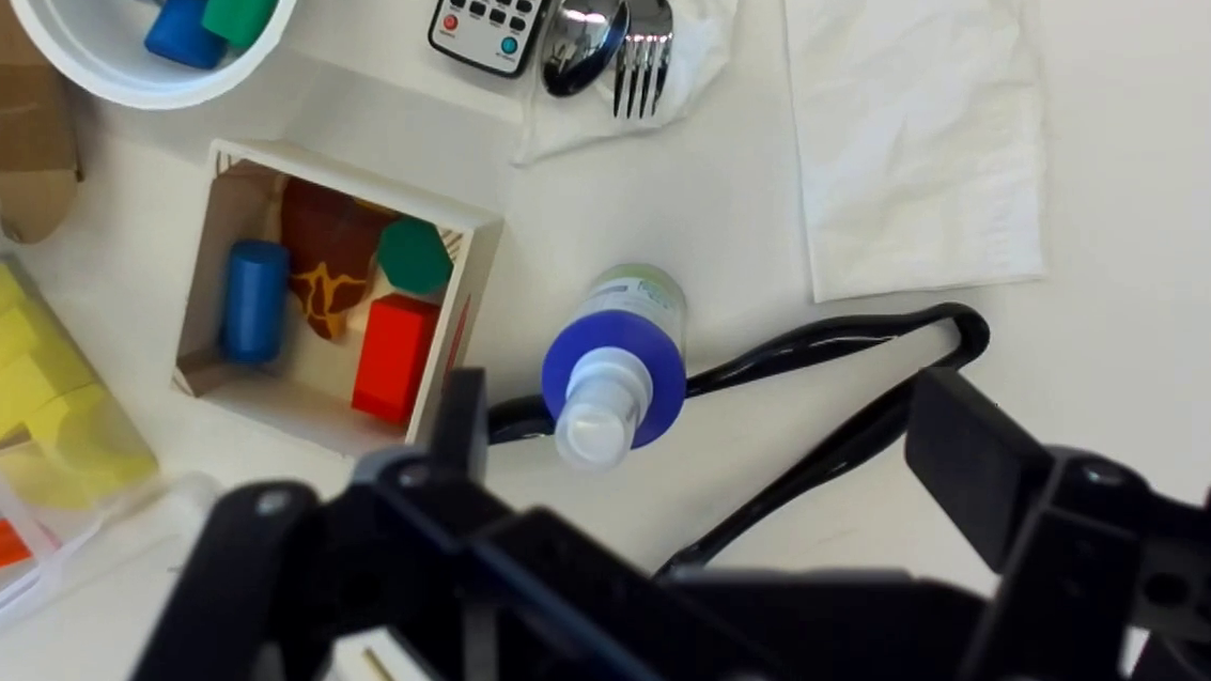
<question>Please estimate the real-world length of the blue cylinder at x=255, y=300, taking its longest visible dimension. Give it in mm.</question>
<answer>around 68 mm</answer>
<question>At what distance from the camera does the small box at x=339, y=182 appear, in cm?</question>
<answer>around 36.3 cm</answer>
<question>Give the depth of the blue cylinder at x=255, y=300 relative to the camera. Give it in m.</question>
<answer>around 0.408 m</answer>
